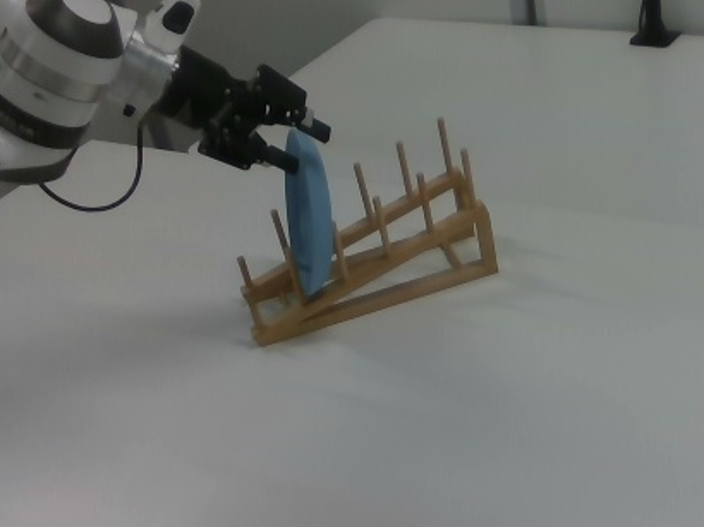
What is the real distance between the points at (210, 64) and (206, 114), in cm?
5.2
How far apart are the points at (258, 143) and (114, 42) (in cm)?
24.9
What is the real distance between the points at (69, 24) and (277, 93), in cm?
22.4
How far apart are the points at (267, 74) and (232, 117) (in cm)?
6.1
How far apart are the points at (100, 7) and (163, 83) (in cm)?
10.4
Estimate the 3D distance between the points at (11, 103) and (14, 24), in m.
0.069
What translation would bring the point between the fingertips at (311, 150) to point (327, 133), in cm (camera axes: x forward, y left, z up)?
-2.6, -2.2, 1.6
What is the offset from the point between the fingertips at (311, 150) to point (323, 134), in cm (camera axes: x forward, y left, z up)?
-3.1, -1.9, 1.4
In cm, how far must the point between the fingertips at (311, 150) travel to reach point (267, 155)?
5.0
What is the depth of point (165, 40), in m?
1.031
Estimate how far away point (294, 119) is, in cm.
110.5
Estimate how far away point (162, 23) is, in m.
1.029
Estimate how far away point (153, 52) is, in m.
1.025
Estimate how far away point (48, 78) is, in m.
0.910
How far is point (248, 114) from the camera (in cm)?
109.4
